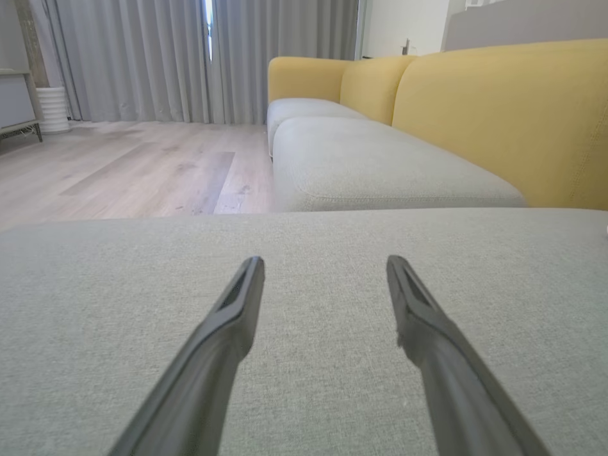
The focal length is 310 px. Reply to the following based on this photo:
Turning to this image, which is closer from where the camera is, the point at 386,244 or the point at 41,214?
the point at 386,244

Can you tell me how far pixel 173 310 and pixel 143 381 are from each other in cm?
6.1

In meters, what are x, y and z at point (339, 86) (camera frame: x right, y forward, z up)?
(0.300, 2.615, 1.172)

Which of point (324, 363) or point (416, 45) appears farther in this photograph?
point (416, 45)

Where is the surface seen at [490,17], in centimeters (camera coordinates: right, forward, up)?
(80.2, 129.7, 91.1)

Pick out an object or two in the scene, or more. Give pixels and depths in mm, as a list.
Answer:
- backrest (541,118): 697 mm
- curtains (138,55): 3198 mm

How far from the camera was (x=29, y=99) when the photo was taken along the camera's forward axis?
2.317 meters

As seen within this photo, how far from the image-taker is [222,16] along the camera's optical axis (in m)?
3.124

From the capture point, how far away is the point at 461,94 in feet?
3.346

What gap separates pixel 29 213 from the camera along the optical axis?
1284 millimetres

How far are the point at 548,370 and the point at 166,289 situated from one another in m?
0.288

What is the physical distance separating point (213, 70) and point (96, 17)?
112.0cm

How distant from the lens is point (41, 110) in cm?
244.8

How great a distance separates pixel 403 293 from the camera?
8.5 centimetres

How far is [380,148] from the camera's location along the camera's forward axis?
34.17 inches

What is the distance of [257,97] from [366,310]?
3586 millimetres

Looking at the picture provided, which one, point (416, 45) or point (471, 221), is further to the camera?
point (416, 45)

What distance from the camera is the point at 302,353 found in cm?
20.4
